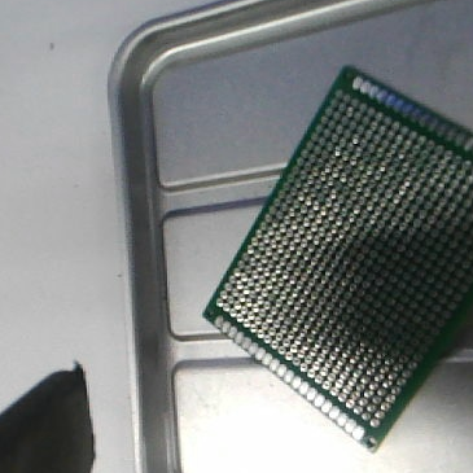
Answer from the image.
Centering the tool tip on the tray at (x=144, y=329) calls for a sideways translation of 4.3 centimeters to the left.
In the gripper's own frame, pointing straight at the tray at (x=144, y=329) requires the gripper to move down.
